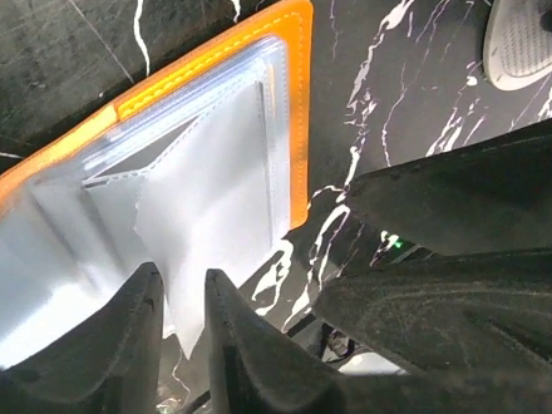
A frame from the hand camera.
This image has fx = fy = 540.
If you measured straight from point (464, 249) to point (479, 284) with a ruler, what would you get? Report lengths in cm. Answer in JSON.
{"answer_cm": 6.0}
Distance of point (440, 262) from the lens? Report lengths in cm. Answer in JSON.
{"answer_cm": 13.1}
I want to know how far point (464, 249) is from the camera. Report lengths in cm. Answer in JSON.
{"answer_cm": 18.0}
